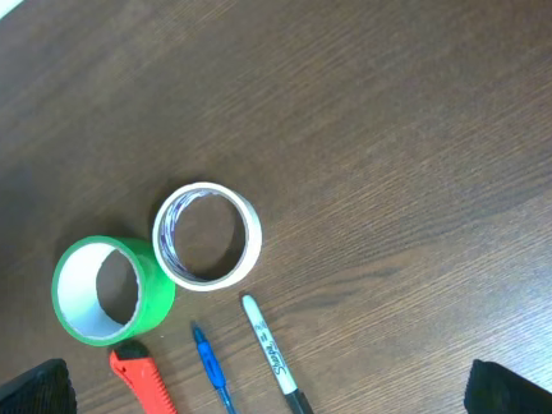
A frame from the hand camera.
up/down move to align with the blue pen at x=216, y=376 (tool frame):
189 mm down
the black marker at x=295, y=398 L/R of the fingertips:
right
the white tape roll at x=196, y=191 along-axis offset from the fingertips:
263 mm
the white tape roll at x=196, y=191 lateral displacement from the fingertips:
68 mm to the left
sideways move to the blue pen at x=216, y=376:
50 mm to the left
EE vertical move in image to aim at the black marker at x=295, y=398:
down
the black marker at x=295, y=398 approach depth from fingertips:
177 mm
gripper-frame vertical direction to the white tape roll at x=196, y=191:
down
